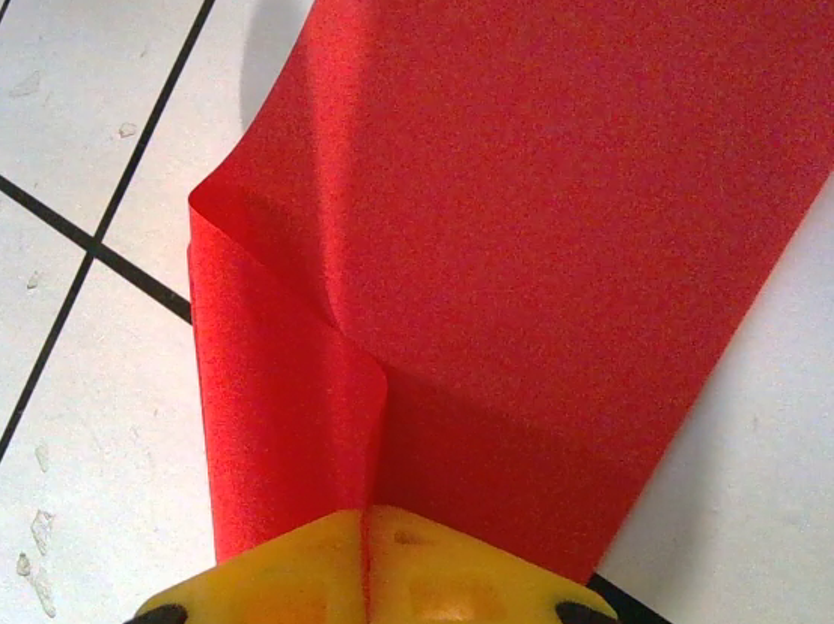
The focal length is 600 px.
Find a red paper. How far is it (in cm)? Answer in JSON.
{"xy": [518, 187], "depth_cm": 9.5}
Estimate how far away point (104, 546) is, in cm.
12.8
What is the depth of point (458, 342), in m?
0.094
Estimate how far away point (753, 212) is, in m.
0.078
